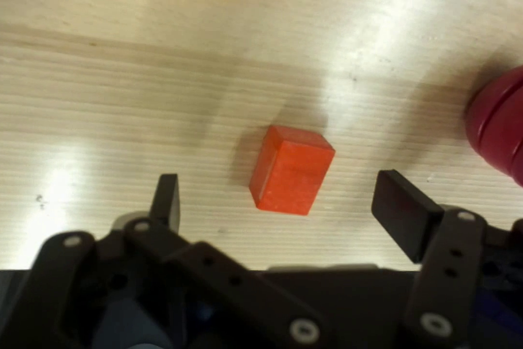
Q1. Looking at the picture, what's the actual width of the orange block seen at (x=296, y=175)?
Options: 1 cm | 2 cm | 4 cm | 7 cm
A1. 4 cm

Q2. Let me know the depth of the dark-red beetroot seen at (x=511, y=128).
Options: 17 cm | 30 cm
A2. 17 cm

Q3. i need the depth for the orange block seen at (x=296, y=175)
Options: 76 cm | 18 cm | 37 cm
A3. 18 cm

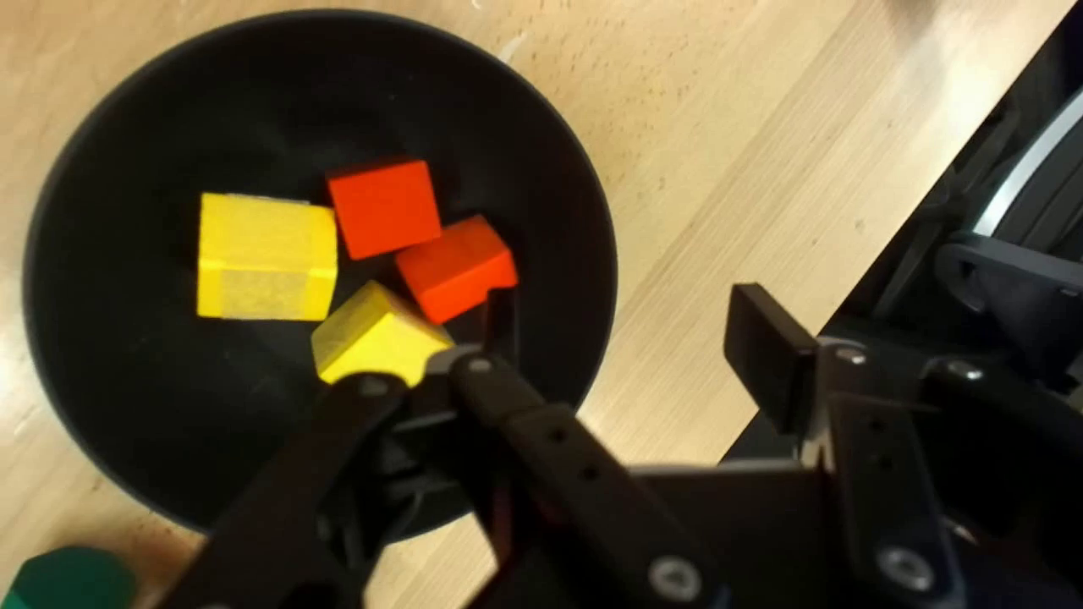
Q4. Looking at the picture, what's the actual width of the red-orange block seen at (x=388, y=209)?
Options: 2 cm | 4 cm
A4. 4 cm

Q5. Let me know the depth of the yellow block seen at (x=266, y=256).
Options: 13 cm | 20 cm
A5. 20 cm

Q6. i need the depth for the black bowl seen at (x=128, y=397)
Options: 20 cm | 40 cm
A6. 20 cm

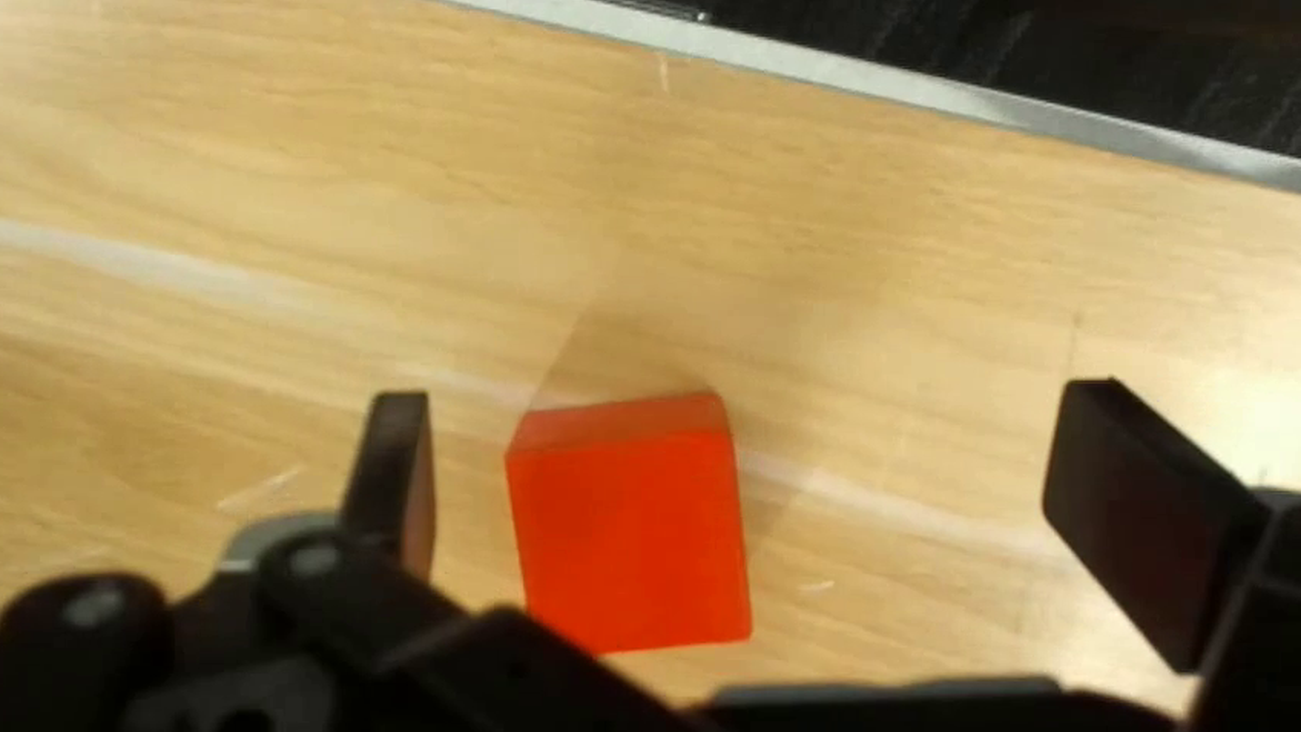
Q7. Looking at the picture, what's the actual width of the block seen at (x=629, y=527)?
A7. 4 cm

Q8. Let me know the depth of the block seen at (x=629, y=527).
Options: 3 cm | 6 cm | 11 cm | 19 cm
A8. 19 cm

